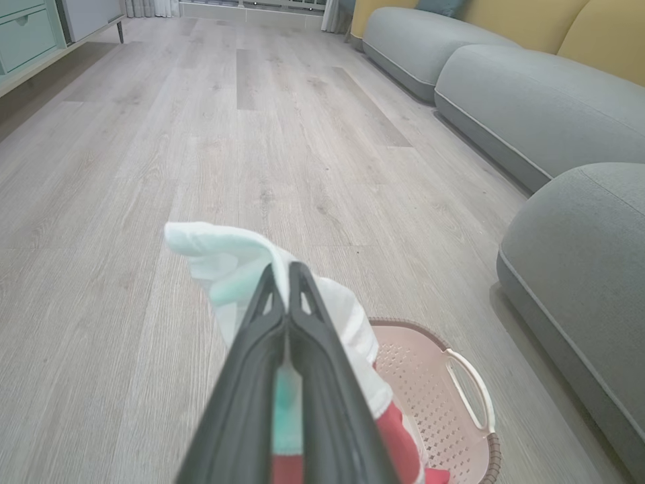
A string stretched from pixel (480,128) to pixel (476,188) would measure 0.37 meters.
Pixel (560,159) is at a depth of 1.08 meters.
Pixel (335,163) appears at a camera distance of 1.24 meters.
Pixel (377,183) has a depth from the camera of 1.17 meters.
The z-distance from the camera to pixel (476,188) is 1.24 meters.
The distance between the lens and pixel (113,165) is 1.01 meters.
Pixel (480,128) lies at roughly 1.44 meters from the camera.
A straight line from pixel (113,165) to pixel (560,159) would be 1.45 meters long.
